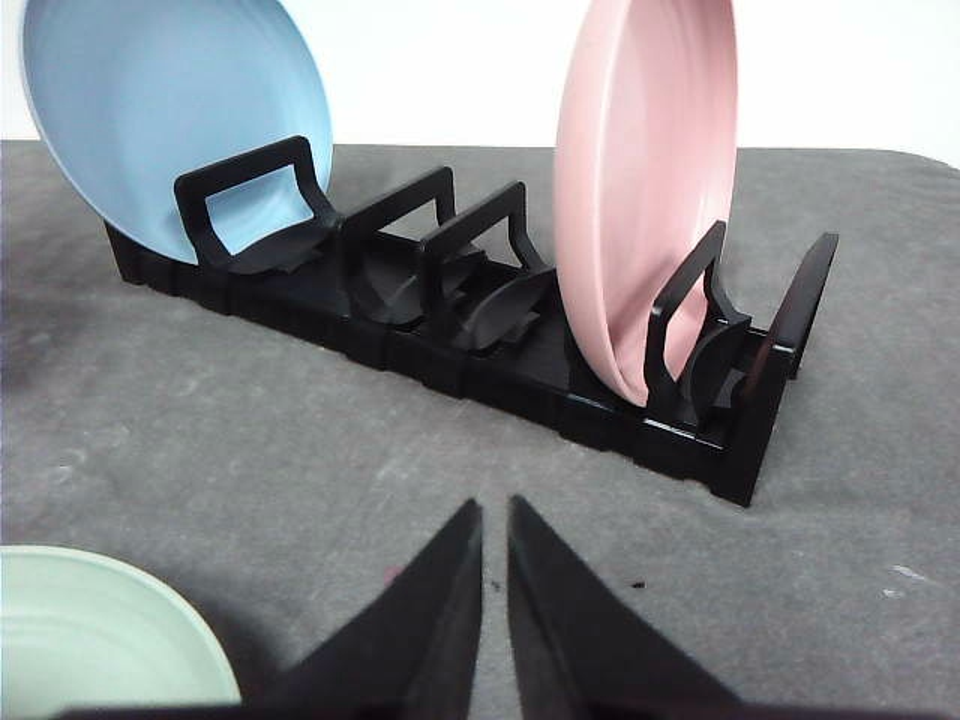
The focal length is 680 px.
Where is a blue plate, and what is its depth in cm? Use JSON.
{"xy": [165, 119], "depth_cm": 41.6}
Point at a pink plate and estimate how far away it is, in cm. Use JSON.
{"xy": [645, 182], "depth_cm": 34.0}
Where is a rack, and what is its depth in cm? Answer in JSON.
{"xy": [495, 321], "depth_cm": 36.6}
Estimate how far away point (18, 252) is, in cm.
47.1
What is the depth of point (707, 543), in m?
0.267
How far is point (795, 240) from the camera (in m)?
0.508
